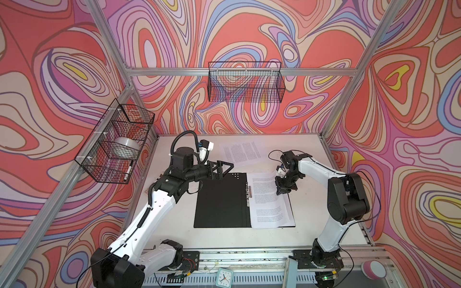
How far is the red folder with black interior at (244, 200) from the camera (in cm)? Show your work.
Opposite edges: (244, 172), (244, 227)
True size ~ 30.2 cm
Apparent size = 227 - 172 = 55 px
Focal length ~ 180 px
Depth = focal length * true size / apparent size = 180 * 30.2 / 55 = 98.8 cm
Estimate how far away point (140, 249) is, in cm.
42.3
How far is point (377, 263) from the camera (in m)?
0.70
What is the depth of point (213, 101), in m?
1.09
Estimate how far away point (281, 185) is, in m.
0.82
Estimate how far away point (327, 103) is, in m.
1.10
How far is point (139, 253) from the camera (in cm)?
42.0
